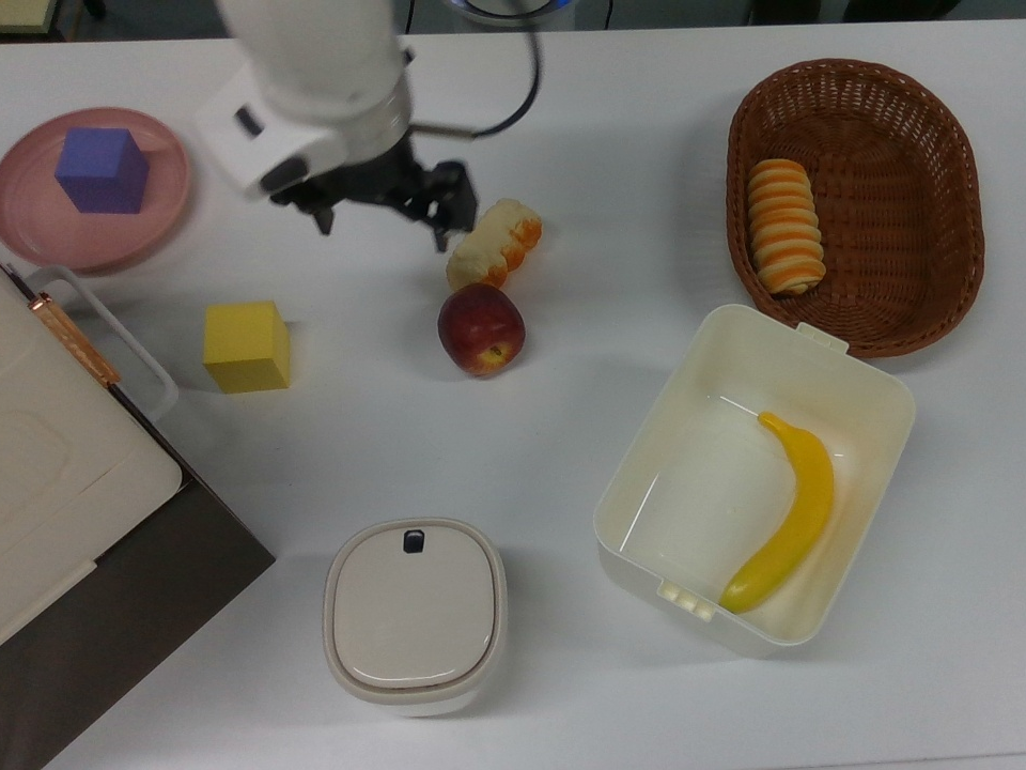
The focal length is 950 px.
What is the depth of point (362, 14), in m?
0.474
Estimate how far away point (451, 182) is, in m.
0.651
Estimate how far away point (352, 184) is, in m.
0.615
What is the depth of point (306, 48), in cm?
48.1
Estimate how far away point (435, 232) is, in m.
0.716
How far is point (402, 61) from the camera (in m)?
0.537
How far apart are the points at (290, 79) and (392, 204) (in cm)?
16.2
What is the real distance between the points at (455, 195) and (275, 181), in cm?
13.6
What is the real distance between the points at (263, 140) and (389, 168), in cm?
9.1
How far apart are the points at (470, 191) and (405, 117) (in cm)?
11.7
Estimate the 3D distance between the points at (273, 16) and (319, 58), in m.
0.032
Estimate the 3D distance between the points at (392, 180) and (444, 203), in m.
0.084
